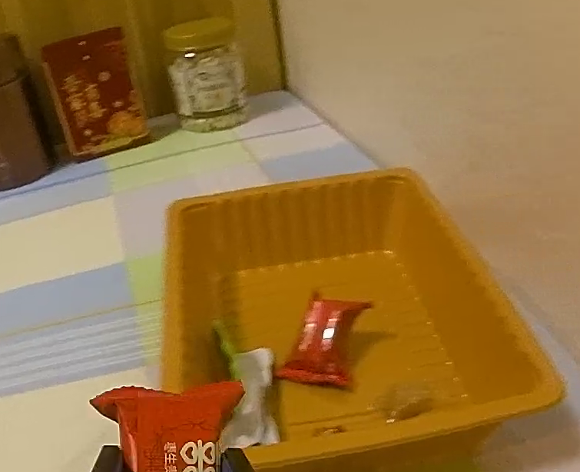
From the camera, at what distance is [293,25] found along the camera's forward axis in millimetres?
792

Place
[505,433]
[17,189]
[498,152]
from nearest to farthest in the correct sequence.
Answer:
[505,433]
[498,152]
[17,189]

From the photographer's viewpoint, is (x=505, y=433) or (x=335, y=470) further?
(x=505, y=433)

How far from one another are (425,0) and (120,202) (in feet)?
1.29

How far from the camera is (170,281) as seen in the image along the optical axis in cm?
38.8

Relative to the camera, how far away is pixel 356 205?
496 mm

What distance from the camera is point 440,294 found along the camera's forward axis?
0.42 metres

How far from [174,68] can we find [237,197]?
0.34 metres

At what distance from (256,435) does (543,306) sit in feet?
0.81

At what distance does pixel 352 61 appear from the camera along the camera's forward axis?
65.6cm

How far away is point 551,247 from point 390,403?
171 mm

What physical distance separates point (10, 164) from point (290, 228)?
422 millimetres

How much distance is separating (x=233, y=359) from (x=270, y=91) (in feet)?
2.00

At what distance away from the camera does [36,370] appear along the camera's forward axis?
0.41 m

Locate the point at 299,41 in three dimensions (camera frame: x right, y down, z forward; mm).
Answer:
(22, -278, 798)

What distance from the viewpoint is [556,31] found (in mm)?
336

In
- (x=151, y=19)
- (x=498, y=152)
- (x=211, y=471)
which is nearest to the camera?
(x=211, y=471)

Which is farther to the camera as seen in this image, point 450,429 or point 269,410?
point 269,410

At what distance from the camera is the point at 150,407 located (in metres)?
0.14

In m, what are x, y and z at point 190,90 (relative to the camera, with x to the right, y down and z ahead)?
(-0.125, -0.196, 0.747)

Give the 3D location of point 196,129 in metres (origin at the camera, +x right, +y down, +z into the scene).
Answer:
(-0.124, -0.147, 0.776)

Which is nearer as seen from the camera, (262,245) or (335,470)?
(335,470)

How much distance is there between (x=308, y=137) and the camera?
73.4 cm
